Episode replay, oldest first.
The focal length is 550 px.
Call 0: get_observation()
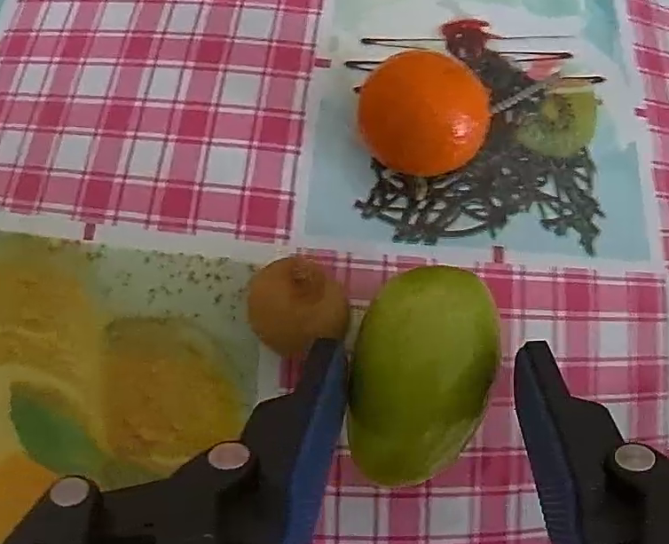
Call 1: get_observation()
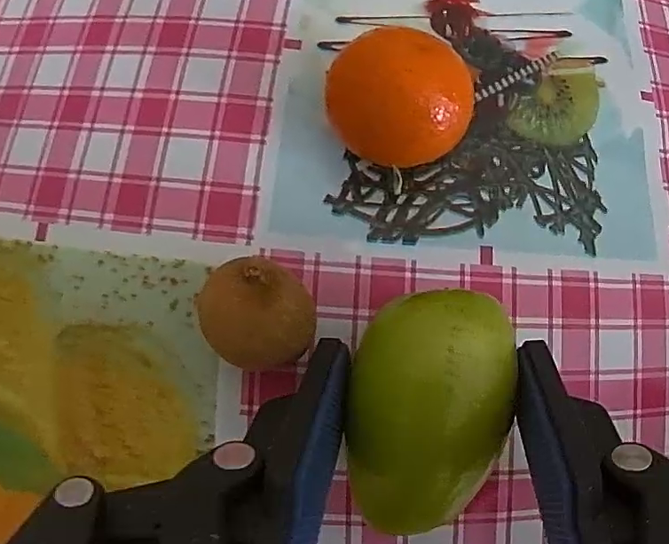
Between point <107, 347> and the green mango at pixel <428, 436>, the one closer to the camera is the green mango at pixel <428, 436>.
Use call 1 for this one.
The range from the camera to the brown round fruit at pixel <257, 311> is 0.115 m.
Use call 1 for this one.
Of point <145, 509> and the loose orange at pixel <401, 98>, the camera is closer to point <145, 509>.
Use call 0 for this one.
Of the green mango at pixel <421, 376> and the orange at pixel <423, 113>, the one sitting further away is the orange.
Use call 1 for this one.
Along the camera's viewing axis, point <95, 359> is 0.132 m out.
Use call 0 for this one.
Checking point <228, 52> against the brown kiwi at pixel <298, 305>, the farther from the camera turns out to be point <228, 52>.
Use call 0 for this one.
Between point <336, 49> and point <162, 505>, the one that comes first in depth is point <162, 505>.
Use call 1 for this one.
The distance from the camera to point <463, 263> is 0.141 m.
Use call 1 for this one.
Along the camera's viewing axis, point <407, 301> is 0.111 m out.
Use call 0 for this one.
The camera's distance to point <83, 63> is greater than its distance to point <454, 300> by 0.043 m.
